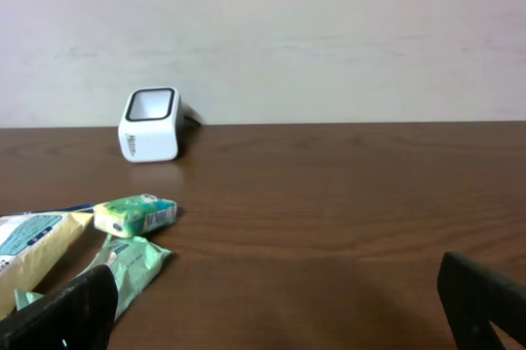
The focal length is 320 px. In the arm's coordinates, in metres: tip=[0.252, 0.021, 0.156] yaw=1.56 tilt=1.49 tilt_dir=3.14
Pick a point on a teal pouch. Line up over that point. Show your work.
Teal pouch: at (128, 264)
Where the gripper would land: below the image
Error right in the image ~ -0.132 m
Error up in the image ~ 0.137 m
Image right, in the arm's axes = (cos(yaw), sin(yaw)) = (cos(1.56), sin(1.56)) = (0.011, 1.000)
Image up, in the arm's axes = (-sin(yaw), cos(yaw)) = (-1.000, 0.011)
Move = error right * image right + error up * image up = -0.132 * (0.011, 1.000) + 0.137 * (-1.000, 0.011) = (-0.138, -0.130) m
New position = tip + move = (0.252, 0.021) + (-0.138, -0.130) = (0.114, -0.109) m
Length of the move = sqrt((-0.138)**2 + (-0.130)**2) = 0.190 m
Lined up before the move (within 0.02 m)? 0.190 >= 0.02, so no
